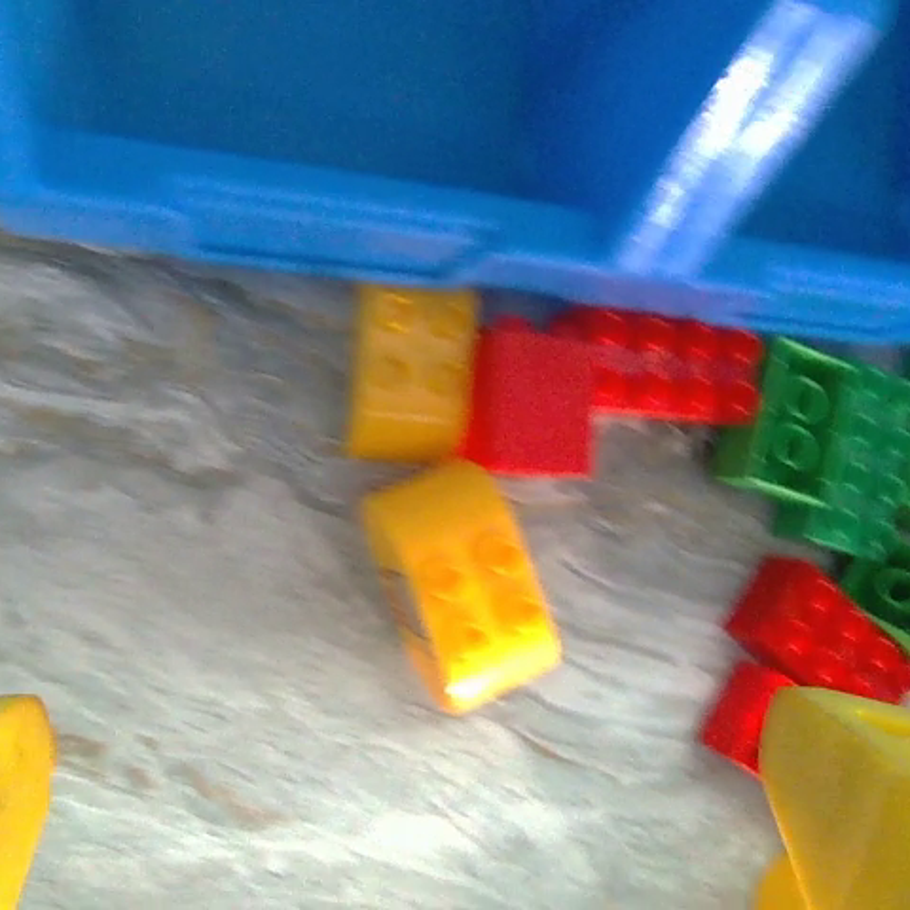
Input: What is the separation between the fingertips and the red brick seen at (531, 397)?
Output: About 12.8 cm
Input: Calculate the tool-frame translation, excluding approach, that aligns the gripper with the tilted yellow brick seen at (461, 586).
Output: Right: 1.5 cm, down: 3.9 cm
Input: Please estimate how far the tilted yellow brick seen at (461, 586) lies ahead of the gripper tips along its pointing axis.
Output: About 8.7 cm
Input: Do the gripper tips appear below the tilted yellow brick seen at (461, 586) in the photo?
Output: Yes
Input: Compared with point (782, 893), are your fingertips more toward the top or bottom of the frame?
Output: Top
